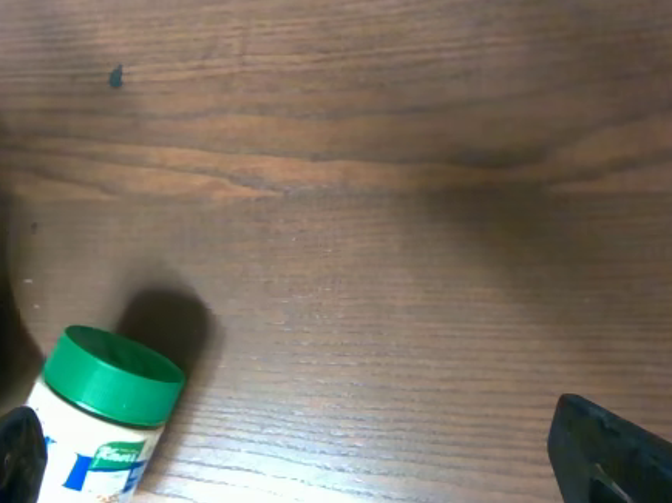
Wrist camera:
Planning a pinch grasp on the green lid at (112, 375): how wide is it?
2.4 inches
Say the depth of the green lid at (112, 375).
8.9 inches
